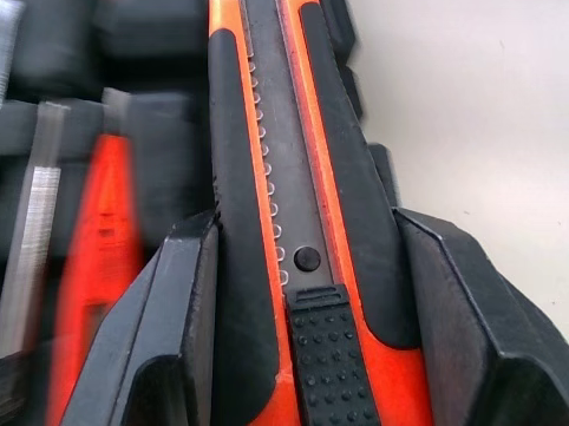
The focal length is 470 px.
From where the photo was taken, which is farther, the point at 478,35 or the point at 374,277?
the point at 478,35

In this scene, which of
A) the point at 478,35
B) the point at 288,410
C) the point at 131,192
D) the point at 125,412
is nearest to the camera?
the point at 125,412

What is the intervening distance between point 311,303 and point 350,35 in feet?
0.296

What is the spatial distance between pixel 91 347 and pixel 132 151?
7.6 cm

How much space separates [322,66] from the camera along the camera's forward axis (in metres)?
0.110

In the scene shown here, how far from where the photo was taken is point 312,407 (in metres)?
0.073

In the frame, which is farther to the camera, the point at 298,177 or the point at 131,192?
the point at 131,192

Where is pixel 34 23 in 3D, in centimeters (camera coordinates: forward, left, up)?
(14.5, 8.1, 6.1)

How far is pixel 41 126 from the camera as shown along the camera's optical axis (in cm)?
13.0

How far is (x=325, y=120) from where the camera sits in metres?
0.103

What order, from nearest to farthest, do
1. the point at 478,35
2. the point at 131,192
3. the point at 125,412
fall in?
1. the point at 125,412
2. the point at 131,192
3. the point at 478,35

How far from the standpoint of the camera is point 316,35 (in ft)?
0.377

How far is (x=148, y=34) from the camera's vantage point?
150 mm

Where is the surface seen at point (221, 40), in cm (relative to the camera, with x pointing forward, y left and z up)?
(11.7, 1.6, 4.4)

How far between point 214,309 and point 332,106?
0.172 feet

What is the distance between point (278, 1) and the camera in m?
0.123

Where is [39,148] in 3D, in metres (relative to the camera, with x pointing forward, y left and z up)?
(0.127, 0.068, 0.018)

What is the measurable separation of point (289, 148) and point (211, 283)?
0.124 feet

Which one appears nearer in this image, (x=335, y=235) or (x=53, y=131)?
(x=335, y=235)

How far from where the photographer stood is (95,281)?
0.366ft

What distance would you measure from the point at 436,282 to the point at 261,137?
0.049 m

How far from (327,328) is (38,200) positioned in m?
0.087

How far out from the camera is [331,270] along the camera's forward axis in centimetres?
8.9
